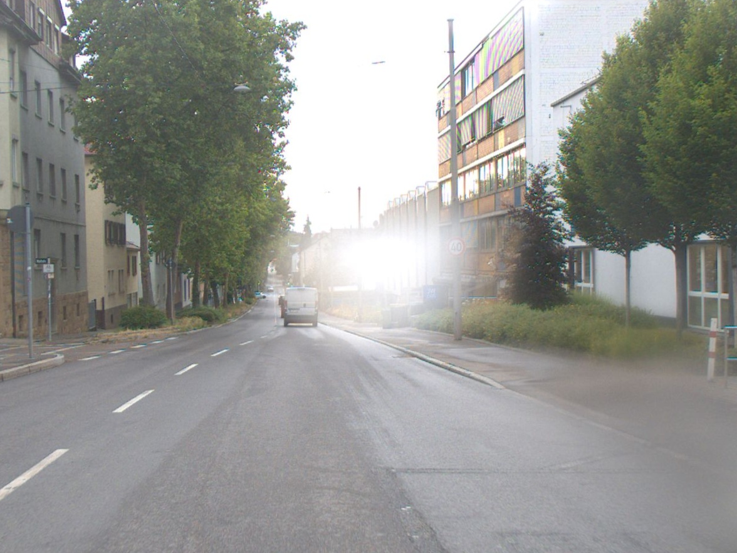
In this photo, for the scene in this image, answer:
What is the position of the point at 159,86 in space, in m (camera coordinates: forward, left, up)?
(35.87, 7.48, 6.49)

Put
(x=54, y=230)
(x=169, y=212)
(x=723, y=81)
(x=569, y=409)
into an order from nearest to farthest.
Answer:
(x=569, y=409)
(x=723, y=81)
(x=54, y=230)
(x=169, y=212)

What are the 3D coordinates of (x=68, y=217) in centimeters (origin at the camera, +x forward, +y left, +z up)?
(4913, 1478, 277)

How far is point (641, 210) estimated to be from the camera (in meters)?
22.9

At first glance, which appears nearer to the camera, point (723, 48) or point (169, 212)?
point (723, 48)

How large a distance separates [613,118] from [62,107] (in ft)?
110

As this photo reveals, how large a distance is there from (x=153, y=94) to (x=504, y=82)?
2724cm

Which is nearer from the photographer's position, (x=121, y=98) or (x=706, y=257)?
(x=706, y=257)

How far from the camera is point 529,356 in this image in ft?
73.2

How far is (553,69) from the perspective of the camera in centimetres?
5246

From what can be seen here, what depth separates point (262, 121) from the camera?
141ft

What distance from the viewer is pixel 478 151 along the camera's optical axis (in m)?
64.9

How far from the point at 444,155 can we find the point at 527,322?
170 ft

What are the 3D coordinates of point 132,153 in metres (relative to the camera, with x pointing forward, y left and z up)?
(36.53, 8.62, 4.26)

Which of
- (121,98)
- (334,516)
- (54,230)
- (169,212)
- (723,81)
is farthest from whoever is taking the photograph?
(169,212)

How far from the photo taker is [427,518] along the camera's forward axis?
6815mm

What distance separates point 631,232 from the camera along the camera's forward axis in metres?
23.9

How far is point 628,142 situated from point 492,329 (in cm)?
822

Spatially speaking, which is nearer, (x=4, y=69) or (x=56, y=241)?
(x=4, y=69)

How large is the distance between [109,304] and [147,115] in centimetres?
2784

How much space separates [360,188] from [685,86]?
4563 cm

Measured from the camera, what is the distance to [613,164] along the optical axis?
73.9 ft

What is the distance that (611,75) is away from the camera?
22961 mm
